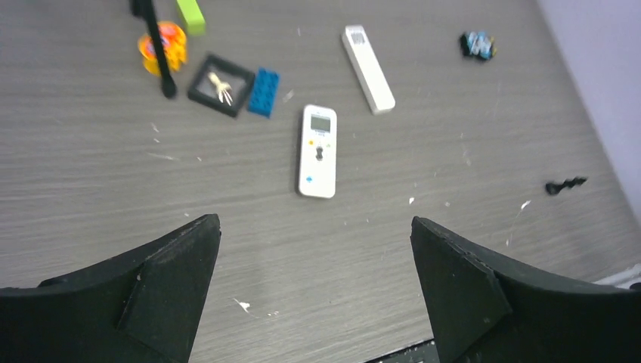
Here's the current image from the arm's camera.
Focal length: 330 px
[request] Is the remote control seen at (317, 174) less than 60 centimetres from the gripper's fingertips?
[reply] yes
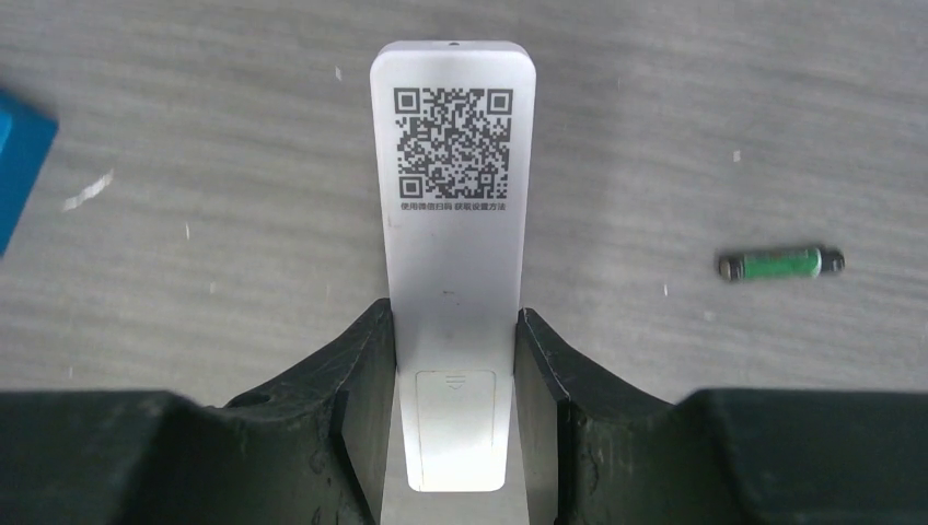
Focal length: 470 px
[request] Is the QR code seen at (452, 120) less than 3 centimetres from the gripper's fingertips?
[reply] no
